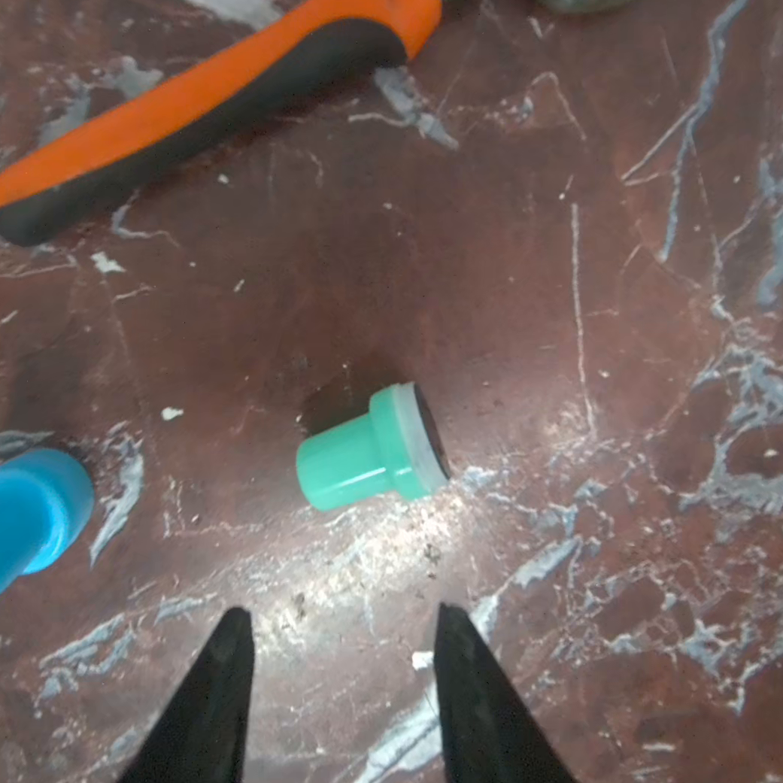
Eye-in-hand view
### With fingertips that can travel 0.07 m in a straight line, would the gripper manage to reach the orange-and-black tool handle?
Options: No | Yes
No

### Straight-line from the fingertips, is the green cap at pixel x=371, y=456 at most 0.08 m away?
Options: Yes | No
Yes

